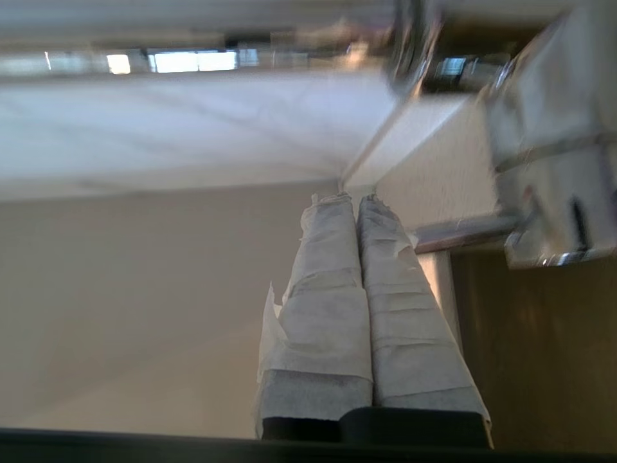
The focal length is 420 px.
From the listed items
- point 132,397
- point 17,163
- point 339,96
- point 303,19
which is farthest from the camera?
point 132,397

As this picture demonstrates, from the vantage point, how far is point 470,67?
0.139 m

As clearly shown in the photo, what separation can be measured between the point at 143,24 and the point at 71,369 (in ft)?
1.663

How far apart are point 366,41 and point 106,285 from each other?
0.490 meters

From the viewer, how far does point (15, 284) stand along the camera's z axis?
1.678 ft

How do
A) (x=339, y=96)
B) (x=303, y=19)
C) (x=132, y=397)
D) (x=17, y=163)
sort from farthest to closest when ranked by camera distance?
1. (x=132, y=397)
2. (x=17, y=163)
3. (x=339, y=96)
4. (x=303, y=19)

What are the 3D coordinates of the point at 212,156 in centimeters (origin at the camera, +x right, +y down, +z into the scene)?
(-10.1, -7.9, 43.5)

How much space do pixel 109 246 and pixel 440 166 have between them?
1.348 feet

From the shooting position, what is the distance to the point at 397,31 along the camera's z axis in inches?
5.21

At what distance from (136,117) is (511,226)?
0.966 ft

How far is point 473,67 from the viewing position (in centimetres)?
14.0

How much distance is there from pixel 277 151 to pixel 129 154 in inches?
5.83

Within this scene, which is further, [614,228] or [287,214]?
[287,214]

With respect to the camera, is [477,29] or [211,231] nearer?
[477,29]

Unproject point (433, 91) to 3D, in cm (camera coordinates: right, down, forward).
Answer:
(4.5, -5.0, 14.8)

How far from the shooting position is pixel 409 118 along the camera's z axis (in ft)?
1.162

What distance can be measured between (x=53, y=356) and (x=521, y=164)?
0.559m

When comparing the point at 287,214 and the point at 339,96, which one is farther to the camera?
the point at 287,214

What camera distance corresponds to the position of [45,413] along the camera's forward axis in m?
0.496

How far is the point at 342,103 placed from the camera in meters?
0.339

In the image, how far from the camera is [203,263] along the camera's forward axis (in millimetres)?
533

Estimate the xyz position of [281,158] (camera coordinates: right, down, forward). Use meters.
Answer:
(-0.030, -0.080, 0.456)

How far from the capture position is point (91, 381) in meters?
0.504
